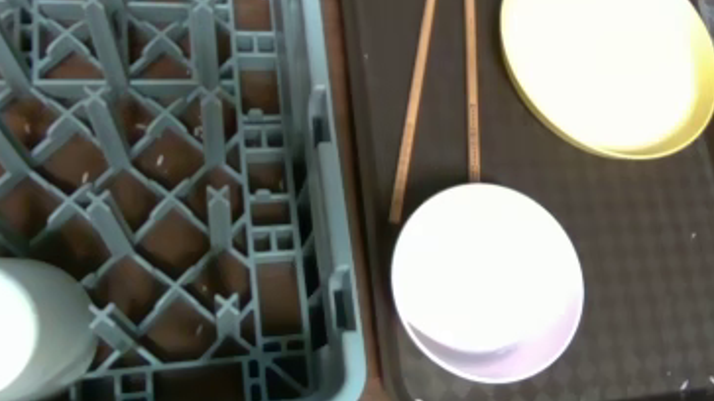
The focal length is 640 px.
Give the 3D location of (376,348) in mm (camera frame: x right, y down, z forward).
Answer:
(12, 92, 388)

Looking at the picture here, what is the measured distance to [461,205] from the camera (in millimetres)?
387

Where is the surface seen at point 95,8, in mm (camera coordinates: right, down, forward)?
(-133, -97, 349)

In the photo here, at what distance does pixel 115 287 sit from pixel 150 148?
0.09m

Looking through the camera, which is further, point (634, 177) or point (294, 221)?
point (634, 177)

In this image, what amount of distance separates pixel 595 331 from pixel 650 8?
269 millimetres

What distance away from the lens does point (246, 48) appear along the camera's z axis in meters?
0.43

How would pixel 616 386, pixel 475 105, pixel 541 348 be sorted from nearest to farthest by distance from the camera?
pixel 541 348 < pixel 616 386 < pixel 475 105

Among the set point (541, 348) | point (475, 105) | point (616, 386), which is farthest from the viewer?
point (475, 105)

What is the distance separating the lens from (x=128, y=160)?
1.244ft

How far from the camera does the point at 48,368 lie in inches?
11.04

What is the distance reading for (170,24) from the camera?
0.42m

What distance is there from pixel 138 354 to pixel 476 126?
264 mm

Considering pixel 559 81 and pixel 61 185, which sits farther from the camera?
pixel 559 81

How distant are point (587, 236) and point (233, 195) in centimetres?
24.3

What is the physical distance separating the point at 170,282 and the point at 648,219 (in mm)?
332

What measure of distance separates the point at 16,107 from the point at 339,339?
244 mm

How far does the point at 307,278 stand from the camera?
382 mm

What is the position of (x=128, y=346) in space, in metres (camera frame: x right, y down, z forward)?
(-0.122, 0.080, 0.350)

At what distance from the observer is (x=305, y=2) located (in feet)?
1.14

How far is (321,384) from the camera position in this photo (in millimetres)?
332

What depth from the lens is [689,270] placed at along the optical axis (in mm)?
446

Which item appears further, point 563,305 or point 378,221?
point 378,221
